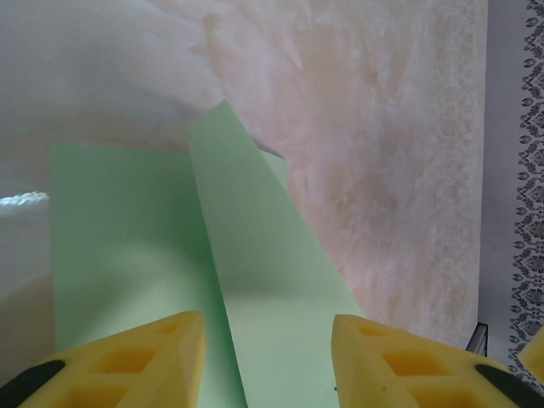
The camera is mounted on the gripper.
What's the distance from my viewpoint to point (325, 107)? ~0.178 m
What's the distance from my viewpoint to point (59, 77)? ~0.085 m
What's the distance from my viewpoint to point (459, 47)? ~0.371 m
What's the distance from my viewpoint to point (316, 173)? ~0.174 m
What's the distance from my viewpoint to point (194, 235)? ~0.119 m
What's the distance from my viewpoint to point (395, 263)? ~0.265 m
